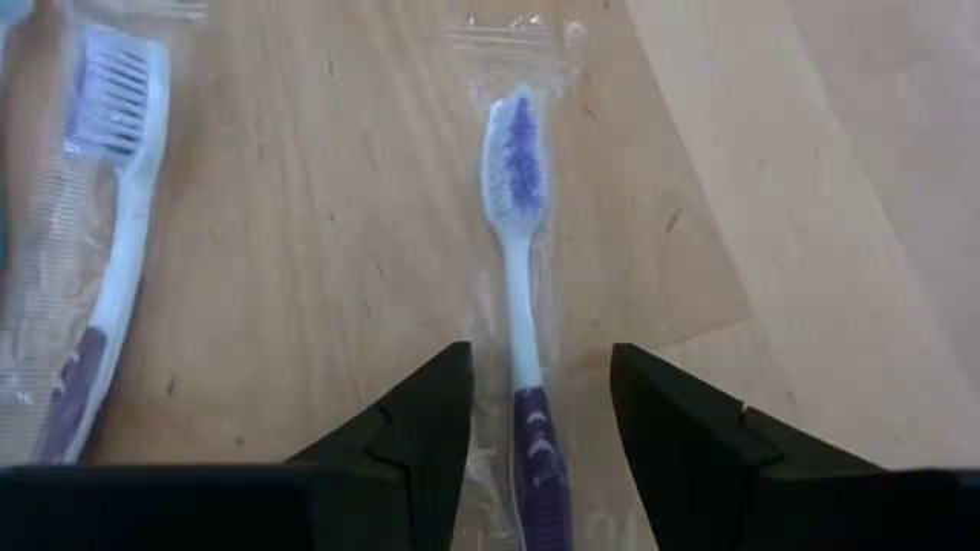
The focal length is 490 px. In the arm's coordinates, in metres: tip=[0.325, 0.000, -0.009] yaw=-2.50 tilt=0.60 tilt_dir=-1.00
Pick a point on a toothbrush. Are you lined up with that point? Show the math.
Toothbrush: pixel (515, 161)
Spot straight below the gripper: (539, 360)
Offset right in the image: about -0.005 m
Offset up in the image: about 0.046 m
Image right, in the arm's axes = (cos(yaw), sin(yaw)) = (cos(-2.50), sin(-2.50)) = (-0.801, -0.598)
Image up, in the arm's axes = (-sin(yaw), cos(yaw)) = (0.598, -0.801)
Move = offset right * image right + offset up * image up = -0.005 * (-0.801, -0.598) + 0.046 * (0.598, -0.801) = (0.032, -0.034) m
New position = tip + move = (0.325, 0.000) + (0.032, -0.034) = (0.357, -0.034) m
Length of the move = sqrt(0.032^2 + (-0.034)^2) = 0.047 m
Lined up (within 0.02 m)? 0.047 >= 0.02, so no
